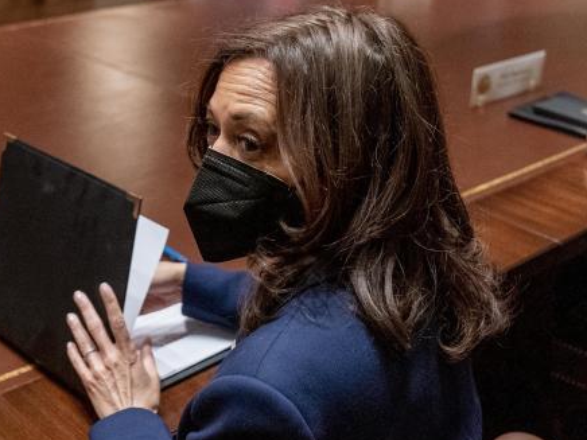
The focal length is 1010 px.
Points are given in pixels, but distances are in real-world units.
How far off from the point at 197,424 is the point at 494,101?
54.6 inches

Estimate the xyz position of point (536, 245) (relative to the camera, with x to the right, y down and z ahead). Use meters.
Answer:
(0.33, 0.03, 1.45)

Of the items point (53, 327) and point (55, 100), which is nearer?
point (53, 327)

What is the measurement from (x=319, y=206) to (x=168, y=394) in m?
0.33

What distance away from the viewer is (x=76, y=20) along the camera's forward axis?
2.50 metres

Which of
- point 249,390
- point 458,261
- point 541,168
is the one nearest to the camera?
point 249,390

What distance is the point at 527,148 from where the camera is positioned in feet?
5.92

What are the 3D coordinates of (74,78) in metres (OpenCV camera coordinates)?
(-0.45, -0.29, 2.03)

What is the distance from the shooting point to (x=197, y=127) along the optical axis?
3.07 feet

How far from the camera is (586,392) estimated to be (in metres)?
1.76

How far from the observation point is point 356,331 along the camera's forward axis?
0.79 m

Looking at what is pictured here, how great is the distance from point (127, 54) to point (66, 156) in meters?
0.67

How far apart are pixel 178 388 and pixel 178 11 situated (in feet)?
5.76

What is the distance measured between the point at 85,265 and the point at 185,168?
0.58 metres

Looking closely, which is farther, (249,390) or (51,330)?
(51,330)

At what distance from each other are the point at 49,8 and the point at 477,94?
1.19m

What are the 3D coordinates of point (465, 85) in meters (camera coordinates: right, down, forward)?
(0.35, -0.28, 2.12)

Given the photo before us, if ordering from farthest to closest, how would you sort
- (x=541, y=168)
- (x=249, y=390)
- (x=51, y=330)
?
1. (x=541, y=168)
2. (x=51, y=330)
3. (x=249, y=390)

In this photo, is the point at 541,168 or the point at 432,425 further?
the point at 541,168

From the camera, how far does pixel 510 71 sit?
2061mm

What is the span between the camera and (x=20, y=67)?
2089 millimetres

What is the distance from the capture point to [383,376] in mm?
793

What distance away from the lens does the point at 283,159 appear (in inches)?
32.2
